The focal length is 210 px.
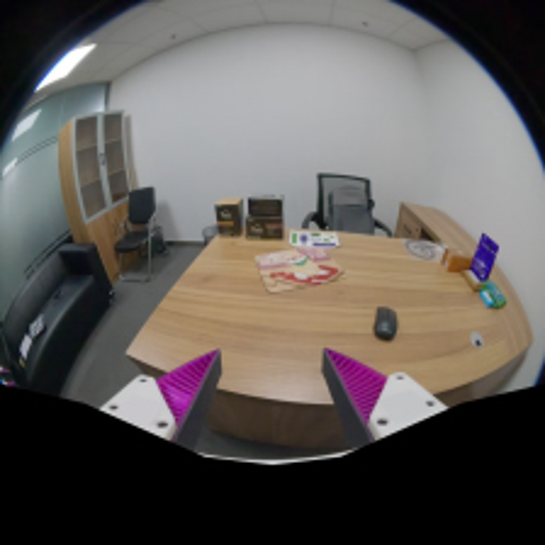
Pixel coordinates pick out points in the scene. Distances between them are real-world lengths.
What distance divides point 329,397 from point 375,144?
6.464 feet

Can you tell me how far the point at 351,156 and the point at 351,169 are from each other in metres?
0.117

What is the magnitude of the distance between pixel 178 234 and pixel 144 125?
4.756ft

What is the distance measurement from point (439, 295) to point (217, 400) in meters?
0.731

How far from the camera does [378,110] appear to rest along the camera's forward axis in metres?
1.274

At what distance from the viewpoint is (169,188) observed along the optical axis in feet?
6.716

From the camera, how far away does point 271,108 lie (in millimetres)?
1465

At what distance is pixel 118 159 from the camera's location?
1.568 m

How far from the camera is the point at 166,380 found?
10.2cm

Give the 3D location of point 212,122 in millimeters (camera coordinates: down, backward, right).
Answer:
(-1410, -1591, -568)

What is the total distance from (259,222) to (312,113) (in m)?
1.395

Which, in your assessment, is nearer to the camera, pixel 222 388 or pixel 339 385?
pixel 339 385

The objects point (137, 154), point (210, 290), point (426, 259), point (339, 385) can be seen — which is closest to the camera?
point (339, 385)

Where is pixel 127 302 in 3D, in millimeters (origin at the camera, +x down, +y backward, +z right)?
(290, -1625, -1348)

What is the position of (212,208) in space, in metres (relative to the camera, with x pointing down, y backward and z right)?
(-0.675, -2.132, -0.636)

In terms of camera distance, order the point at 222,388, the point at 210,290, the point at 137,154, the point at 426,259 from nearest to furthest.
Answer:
1. the point at 222,388
2. the point at 210,290
3. the point at 426,259
4. the point at 137,154

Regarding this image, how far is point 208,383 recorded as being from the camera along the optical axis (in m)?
0.115

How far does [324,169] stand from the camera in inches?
68.37

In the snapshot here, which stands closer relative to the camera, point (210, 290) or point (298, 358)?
point (298, 358)

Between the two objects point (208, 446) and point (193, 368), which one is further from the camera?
point (208, 446)

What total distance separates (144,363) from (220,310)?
0.244 meters

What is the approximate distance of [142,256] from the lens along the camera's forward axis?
231.9 cm

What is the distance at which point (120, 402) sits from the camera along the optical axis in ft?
0.211
